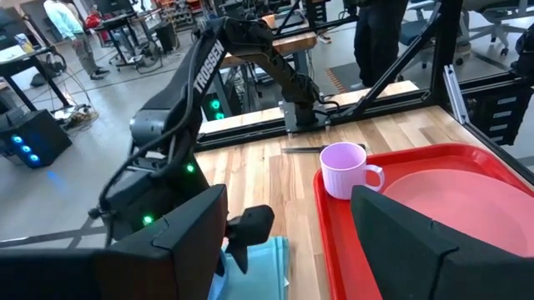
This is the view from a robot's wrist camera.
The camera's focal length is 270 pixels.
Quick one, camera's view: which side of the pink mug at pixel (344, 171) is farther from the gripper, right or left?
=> right
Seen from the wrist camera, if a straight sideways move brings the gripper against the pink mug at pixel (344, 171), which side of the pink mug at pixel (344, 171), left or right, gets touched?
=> left
